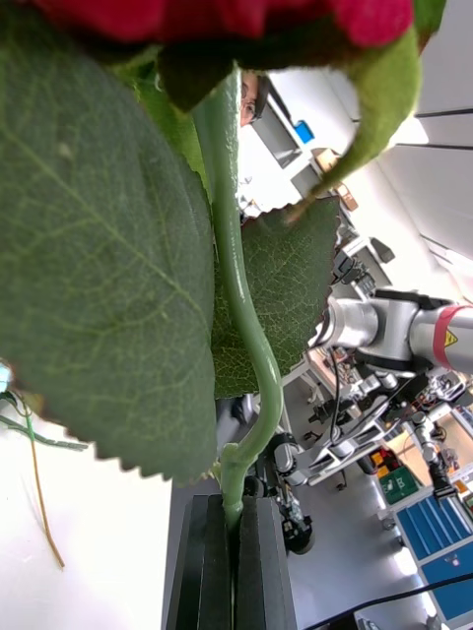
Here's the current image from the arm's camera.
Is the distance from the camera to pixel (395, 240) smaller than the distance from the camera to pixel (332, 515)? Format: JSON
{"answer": false}
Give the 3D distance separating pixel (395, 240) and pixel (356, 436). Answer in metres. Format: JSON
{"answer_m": 4.31}
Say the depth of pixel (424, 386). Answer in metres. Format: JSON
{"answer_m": 2.07}
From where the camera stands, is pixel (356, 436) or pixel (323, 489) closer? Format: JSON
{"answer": "pixel (356, 436)"}
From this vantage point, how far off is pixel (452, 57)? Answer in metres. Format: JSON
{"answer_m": 2.99}
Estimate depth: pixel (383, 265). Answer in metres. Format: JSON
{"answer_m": 5.80}
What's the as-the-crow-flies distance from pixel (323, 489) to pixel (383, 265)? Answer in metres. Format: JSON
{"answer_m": 3.58}
